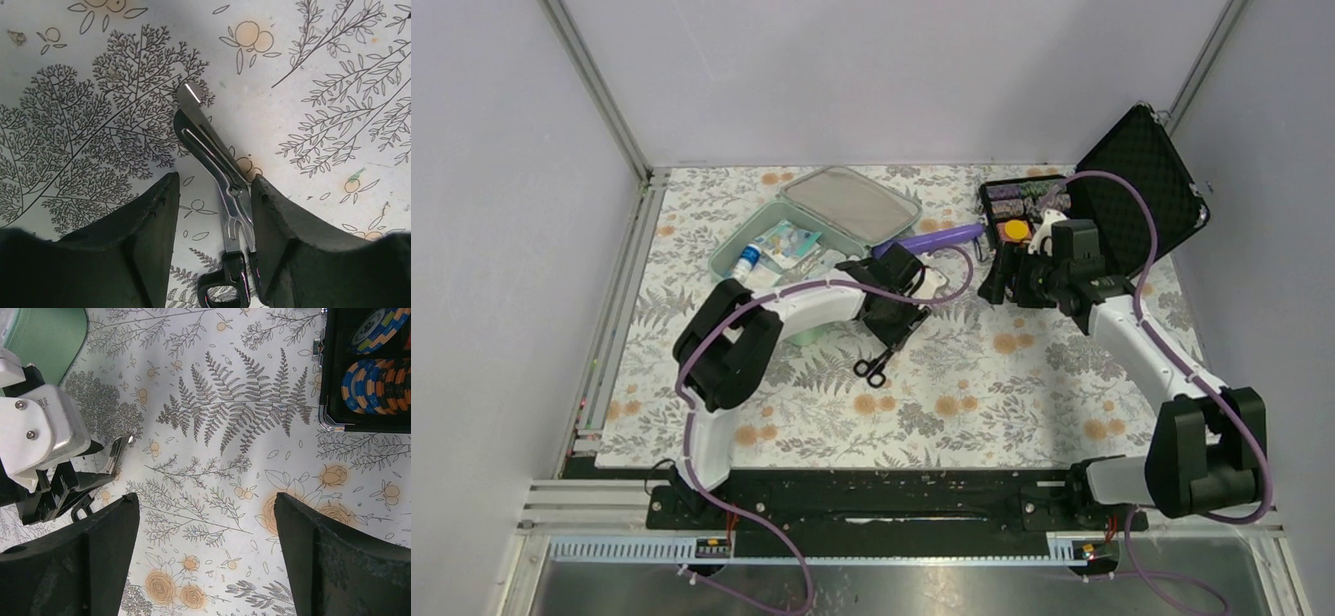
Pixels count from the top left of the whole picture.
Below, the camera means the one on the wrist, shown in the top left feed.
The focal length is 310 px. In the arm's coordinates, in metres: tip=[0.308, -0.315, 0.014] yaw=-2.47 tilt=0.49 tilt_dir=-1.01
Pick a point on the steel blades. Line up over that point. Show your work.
Steel blades: at (210, 150)
Where the gripper would land: (213, 178)
Error right in the picture ~ -0.002 m
Error up in the picture ~ 0.015 m
Picture right, in the arm's axes = (cos(yaw), sin(yaw)) = (cos(-2.47), sin(-2.47)) = (-0.783, -0.622)
Picture up, in the arm's axes = (-sin(yaw), cos(yaw)) = (0.622, -0.783)
Move = error right * picture right + error up * picture up = -0.002 * (-0.783, -0.622) + 0.015 * (0.622, -0.783) = (0.011, -0.011) m
Goal = tip + move = (0.308, -0.315) + (0.011, -0.011) = (0.319, -0.326) m
Length of the move = sqrt(0.011**2 + (-0.011)**2) = 0.016 m
Already lined up (within 0.02 m)? 0.016 < 0.02, so yes
